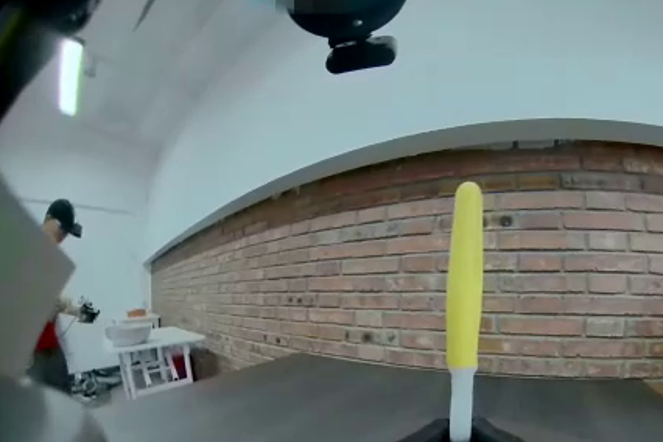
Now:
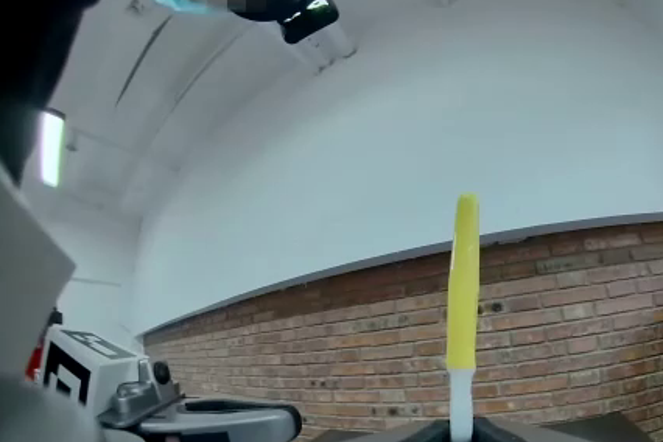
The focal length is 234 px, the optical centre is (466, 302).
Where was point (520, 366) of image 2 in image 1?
[525, 298]
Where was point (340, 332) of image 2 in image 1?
[323, 241]
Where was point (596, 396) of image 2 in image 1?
[616, 353]
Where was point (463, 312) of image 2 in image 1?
moved
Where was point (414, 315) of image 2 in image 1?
[406, 223]
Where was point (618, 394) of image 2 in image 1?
[643, 356]
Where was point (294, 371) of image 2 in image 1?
[275, 286]
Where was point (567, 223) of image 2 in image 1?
[604, 123]
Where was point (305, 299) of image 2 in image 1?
[295, 207]
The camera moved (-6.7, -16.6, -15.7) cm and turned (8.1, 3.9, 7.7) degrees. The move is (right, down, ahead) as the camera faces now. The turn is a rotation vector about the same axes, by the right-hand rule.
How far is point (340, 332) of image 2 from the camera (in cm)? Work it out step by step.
Match in image 1: (323, 241)
Lens distortion: too large to triangulate
Estimated depth: about 92.4 cm
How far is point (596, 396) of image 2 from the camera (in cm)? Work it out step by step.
Match in image 1: (616, 353)
Lens distortion: too large to triangulate
Estimated depth: about 75.2 cm
